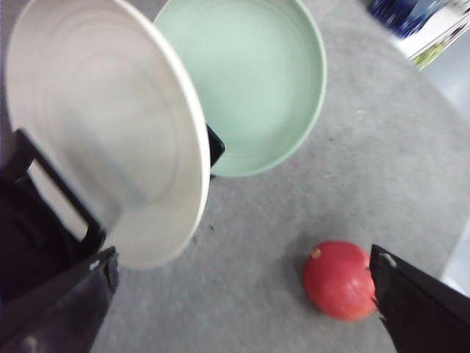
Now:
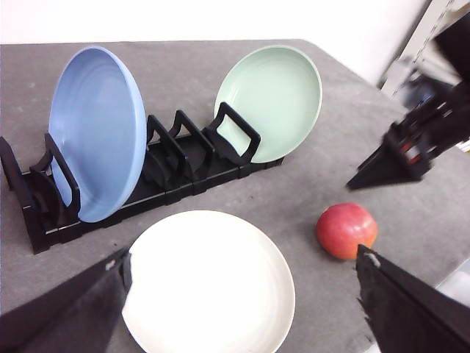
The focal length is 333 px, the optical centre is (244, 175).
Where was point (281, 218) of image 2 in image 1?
[254, 256]
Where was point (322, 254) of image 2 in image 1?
[307, 306]
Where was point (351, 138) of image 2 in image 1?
[328, 93]
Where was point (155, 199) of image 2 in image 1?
hidden
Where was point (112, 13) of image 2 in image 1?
out of view
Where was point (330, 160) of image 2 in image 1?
[307, 137]
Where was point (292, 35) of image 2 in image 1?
out of view
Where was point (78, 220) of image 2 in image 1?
out of view
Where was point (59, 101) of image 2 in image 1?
out of view
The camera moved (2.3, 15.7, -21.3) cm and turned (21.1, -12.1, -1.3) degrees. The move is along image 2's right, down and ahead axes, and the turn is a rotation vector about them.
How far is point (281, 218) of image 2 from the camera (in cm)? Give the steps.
In image 1: (254, 256)
Lens distortion: small
Corrected for the turn = (254, 256) rotated by (-21.1, 12.1, 1.3) degrees = (332, 413)
Parallax in y = 413 - 218 = 195 px
Pixels from centre = 413 - 175 = 238 px
Depth = (focal length × move down - pixels from centre × move ahead) / parallax = (333 × 15.7 - 238 × (-21.3)) / 195 = (5228.1 - (-5069.4)) / 195 = 10297.5 / 195 = 52.8 cm
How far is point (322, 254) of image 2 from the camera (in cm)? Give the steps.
In image 1: (307, 306)
Lens distortion: small
Corrected for the turn = (307, 306) rotated by (-21.1, 12.1, 1.3) degrees = (409, 504)
Parallax in y = 504 - 254 = 250 px
Pixels from centre = 504 - 175 = 329 px
Depth = (focal length × move down - pixels from centre × move ahead) / parallax = (333 × 15.7 - 329 × (-21.3)) / 250 = (5228.1 - (-7007.7)) / 250 = 12235.8 / 250 = 48.9 cm
